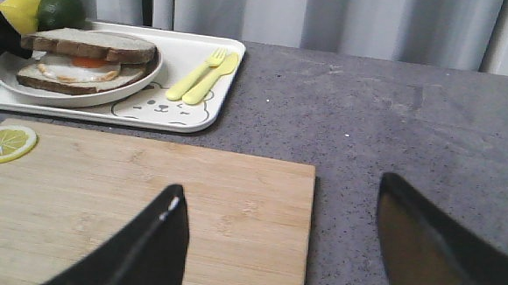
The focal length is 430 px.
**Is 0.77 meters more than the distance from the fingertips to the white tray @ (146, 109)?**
yes

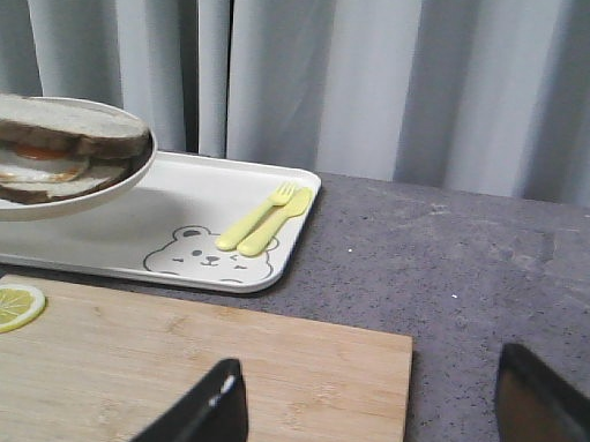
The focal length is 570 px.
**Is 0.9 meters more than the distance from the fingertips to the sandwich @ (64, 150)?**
yes

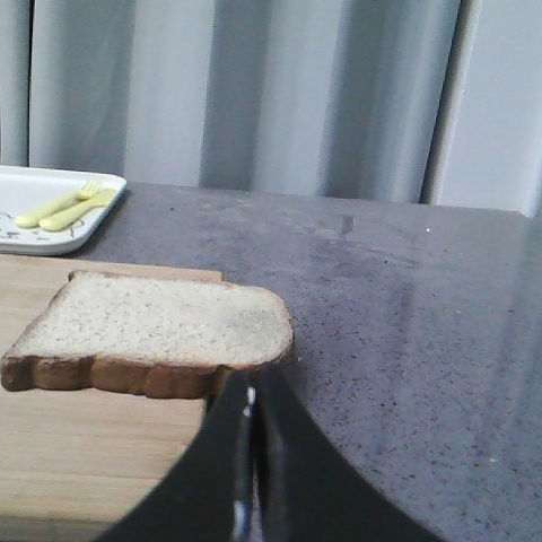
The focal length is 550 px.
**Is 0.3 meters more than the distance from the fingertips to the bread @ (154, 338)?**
yes

